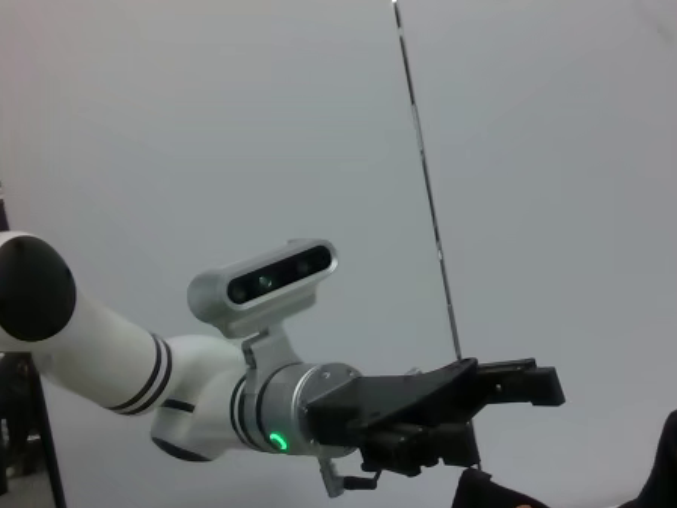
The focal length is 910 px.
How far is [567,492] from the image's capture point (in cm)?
84.9

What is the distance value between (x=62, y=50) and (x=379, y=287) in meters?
0.363

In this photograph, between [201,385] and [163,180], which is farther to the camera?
[163,180]

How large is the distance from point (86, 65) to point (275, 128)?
0.181 meters

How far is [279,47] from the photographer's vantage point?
84.1 cm

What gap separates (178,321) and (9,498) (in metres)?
3.649

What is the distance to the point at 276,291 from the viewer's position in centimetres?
55.2

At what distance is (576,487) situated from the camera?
0.849m

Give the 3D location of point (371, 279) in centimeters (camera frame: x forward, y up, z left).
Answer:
(85.2, -2.4, -3.1)

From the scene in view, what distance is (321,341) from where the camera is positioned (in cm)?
85.9

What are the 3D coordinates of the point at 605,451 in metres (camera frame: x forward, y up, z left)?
(0.845, -0.184, -0.249)

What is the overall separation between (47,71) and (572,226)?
504 millimetres

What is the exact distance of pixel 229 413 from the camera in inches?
22.39

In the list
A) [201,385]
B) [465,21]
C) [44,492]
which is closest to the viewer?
[201,385]

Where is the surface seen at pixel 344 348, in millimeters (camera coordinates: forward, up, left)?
(858, -89, -6)

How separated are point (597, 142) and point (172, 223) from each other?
402mm

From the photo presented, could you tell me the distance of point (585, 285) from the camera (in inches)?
33.15

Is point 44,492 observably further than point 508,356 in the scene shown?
Yes

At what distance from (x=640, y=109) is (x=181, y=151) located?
42.5 cm

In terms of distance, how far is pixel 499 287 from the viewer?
846 mm

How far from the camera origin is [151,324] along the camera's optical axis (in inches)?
34.09

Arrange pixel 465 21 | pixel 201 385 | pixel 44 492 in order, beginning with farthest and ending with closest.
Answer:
pixel 44 492 > pixel 465 21 > pixel 201 385
